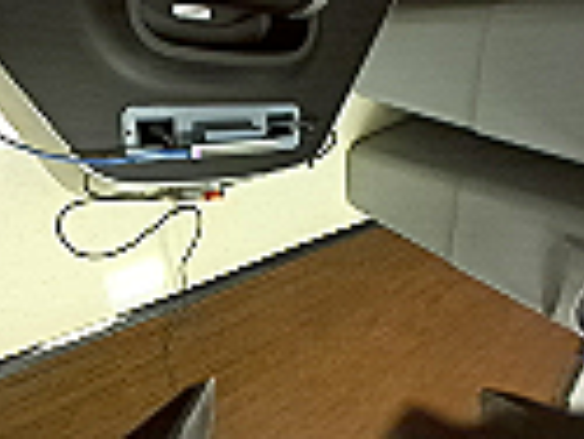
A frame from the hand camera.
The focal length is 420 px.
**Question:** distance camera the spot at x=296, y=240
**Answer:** It's roughly 44.0 in from the lens.

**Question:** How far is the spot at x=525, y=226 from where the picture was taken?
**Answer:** About 30.4 in from the camera.

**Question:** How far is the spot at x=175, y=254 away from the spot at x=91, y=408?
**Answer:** I get 15.0 in.

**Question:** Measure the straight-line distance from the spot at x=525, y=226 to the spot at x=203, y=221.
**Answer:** 24.8 in or so.

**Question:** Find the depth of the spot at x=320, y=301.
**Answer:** Approximately 49.4 in.

